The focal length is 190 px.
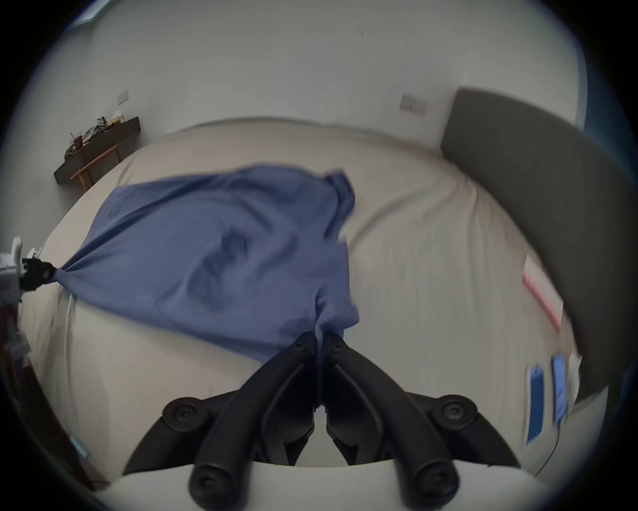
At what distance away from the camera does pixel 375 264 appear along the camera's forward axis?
0.250 meters

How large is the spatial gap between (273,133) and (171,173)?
398mm

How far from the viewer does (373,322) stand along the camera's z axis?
0.199m

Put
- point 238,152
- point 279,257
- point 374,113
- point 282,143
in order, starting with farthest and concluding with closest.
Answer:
point 374,113, point 282,143, point 238,152, point 279,257

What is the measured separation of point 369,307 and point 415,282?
0.082 metres

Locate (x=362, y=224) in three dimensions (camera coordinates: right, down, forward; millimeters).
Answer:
(71, -52, 300)

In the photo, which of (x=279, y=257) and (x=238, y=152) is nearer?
(x=279, y=257)

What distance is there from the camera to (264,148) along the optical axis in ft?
1.649

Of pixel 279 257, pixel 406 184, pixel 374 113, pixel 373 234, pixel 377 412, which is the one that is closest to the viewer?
pixel 377 412

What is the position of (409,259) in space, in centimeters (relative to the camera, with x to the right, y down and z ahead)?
(13.5, 0.5, 26.0)

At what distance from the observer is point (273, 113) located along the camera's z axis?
95.5 centimetres

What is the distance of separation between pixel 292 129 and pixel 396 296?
2.463 ft

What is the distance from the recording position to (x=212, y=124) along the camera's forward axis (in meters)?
0.797

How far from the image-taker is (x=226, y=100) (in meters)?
0.856

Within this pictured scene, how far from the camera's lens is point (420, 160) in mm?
563

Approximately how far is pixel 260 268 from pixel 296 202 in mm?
140

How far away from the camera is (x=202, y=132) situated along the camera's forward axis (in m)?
0.686

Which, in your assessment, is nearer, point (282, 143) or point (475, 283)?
point (475, 283)

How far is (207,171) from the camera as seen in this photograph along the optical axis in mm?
402

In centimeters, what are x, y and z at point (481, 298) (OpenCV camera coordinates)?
(25.9, 6.7, 22.2)

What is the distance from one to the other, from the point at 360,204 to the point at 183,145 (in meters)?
0.784

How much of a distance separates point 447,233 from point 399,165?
0.960 ft

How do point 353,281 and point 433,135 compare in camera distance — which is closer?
point 353,281
